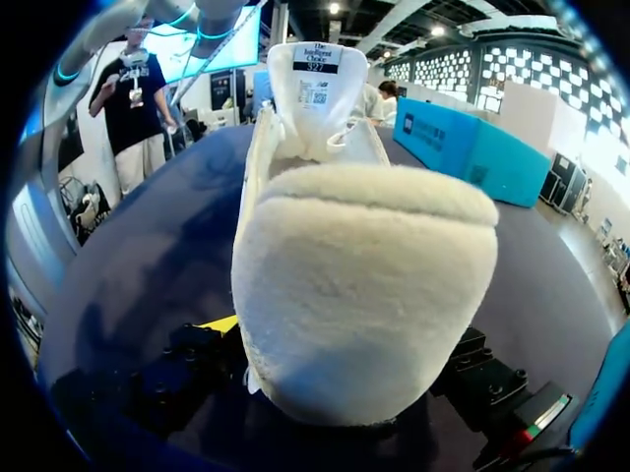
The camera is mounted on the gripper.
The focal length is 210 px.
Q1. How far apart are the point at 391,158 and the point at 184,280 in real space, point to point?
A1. 0.424m.

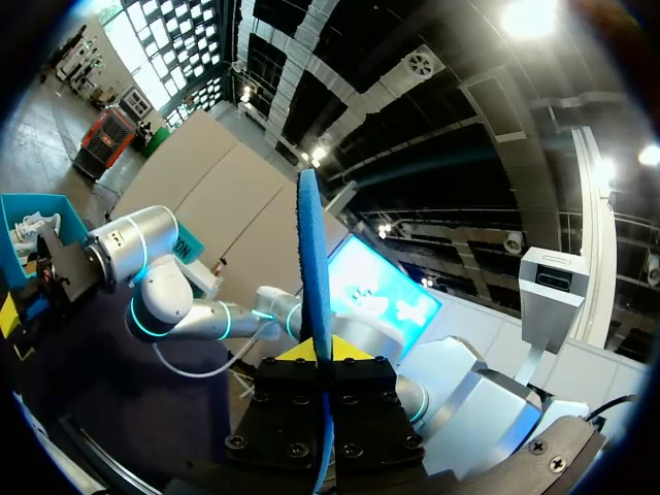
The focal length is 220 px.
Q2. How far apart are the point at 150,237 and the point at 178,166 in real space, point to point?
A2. 2.225m.

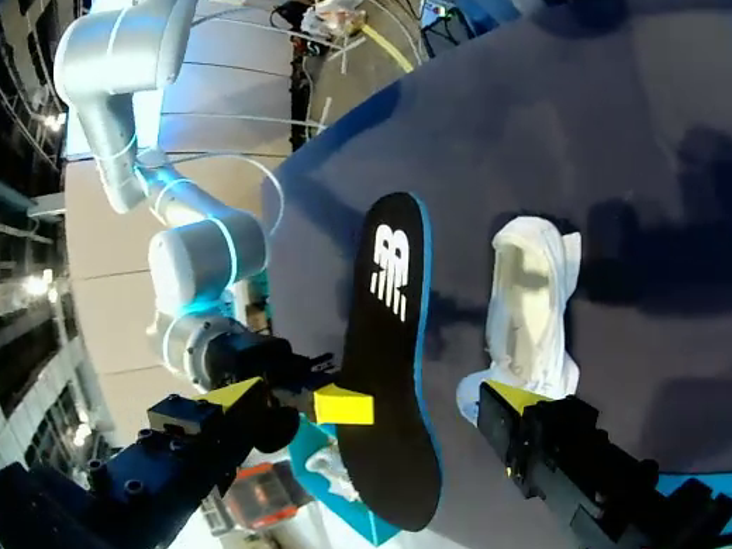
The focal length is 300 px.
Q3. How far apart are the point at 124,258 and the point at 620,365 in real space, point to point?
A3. 2.324m.

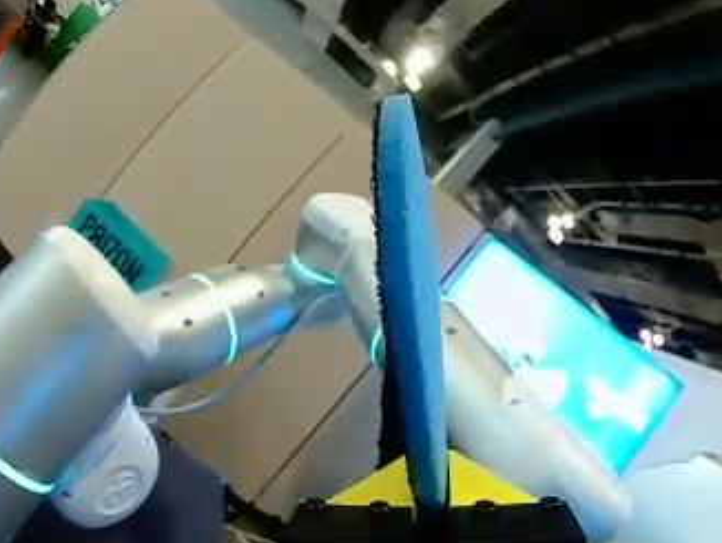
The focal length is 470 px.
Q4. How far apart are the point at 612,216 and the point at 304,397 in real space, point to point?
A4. 6.508m.

